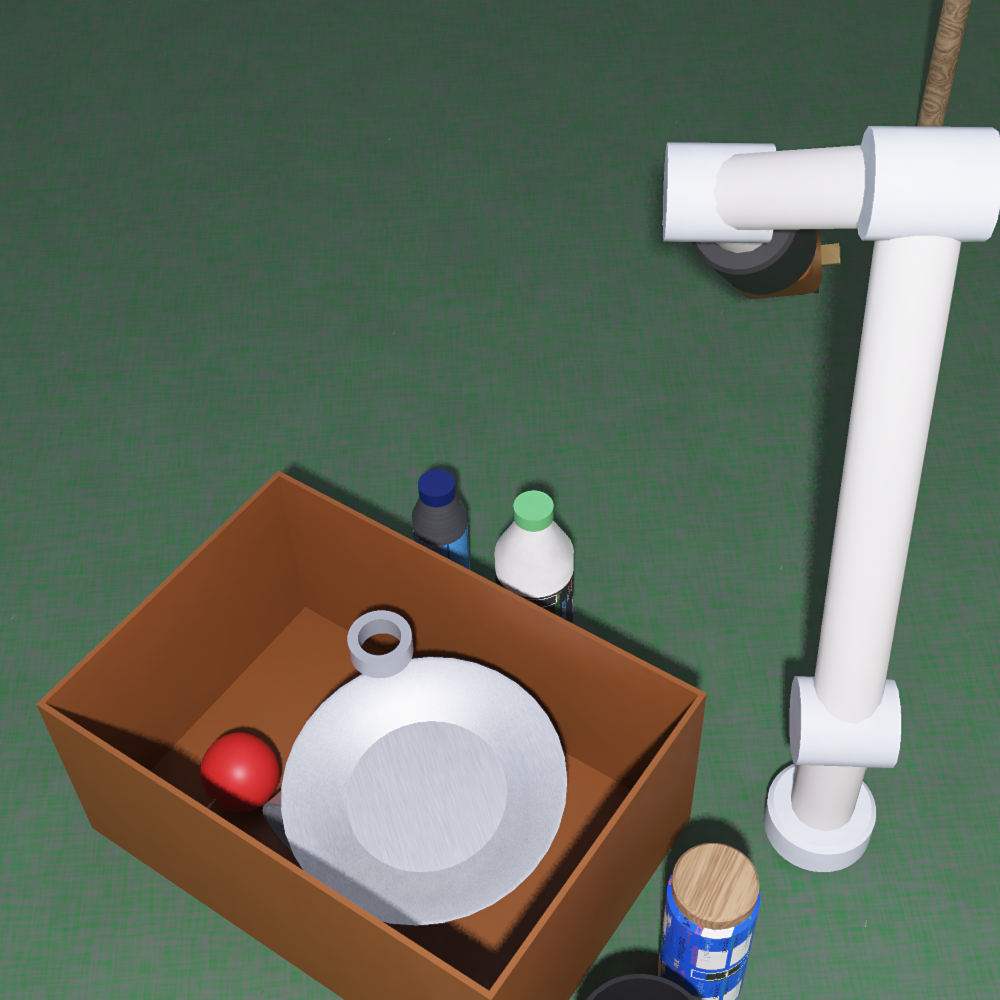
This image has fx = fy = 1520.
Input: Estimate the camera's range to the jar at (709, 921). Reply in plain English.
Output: The estimated depth of the jar at (709, 921) from the camera is 954 mm.
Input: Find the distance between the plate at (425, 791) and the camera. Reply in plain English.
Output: The distance from the camera to the plate at (425, 791) is 1088 mm.
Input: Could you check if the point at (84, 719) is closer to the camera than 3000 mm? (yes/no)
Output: yes
